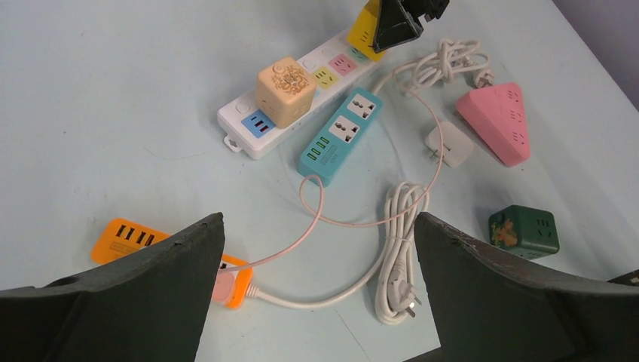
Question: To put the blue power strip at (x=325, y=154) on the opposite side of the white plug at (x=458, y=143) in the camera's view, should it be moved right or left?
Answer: Right.

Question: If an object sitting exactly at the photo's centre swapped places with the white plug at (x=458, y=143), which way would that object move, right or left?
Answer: Right.

